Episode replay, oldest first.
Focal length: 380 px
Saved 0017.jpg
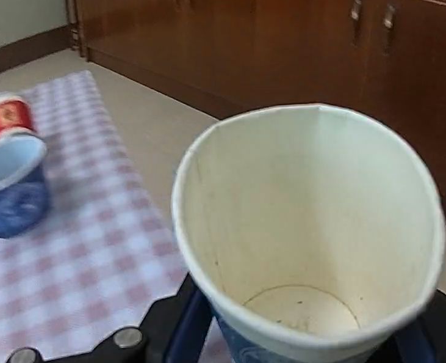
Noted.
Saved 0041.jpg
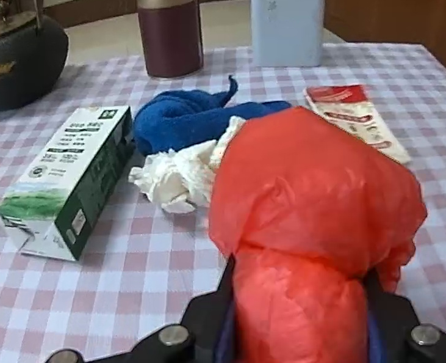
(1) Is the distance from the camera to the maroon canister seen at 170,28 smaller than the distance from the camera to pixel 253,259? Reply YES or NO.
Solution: NO
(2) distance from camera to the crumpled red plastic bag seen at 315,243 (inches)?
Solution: ~3.7 inches
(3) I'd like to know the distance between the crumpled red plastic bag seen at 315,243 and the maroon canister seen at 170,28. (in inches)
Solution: ~13.3 inches
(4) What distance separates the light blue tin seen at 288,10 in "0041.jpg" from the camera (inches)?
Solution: ~14.2 inches
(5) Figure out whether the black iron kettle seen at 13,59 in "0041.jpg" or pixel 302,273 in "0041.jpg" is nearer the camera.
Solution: pixel 302,273 in "0041.jpg"
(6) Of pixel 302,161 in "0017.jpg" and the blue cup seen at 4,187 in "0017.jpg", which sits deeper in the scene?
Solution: the blue cup seen at 4,187 in "0017.jpg"
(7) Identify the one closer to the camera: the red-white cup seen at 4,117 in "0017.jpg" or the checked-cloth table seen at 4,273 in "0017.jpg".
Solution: the checked-cloth table
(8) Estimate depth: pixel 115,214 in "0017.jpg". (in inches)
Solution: ~11.2 inches
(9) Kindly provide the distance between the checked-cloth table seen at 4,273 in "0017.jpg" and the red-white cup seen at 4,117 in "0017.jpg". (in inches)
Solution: ~6.4 inches
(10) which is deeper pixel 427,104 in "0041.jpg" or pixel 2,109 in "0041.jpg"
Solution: pixel 2,109 in "0041.jpg"
